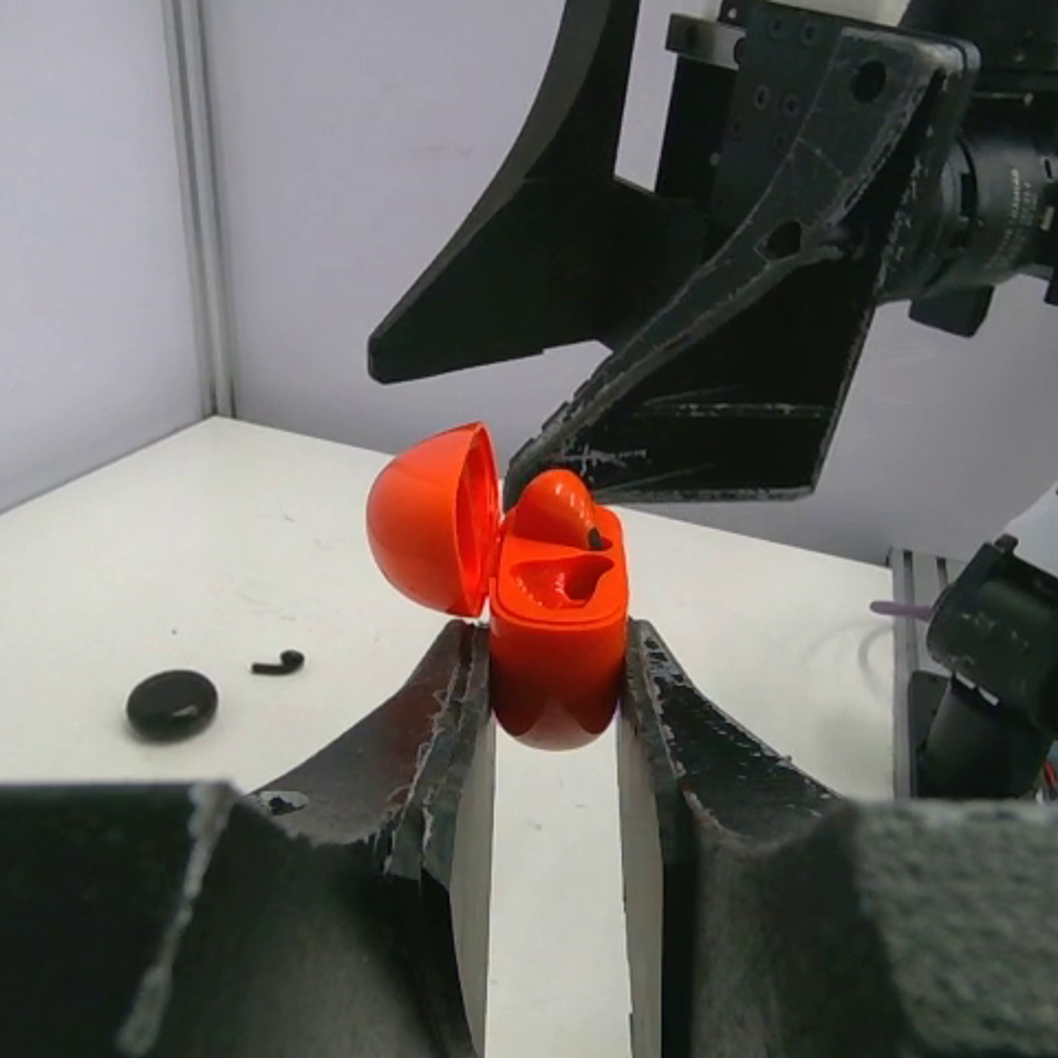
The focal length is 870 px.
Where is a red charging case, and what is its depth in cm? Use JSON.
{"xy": [547, 563], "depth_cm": 13.2}
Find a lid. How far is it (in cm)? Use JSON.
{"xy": [435, 501], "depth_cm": 12.2}
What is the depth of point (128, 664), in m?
0.54
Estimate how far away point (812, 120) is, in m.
0.18
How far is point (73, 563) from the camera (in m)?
0.64
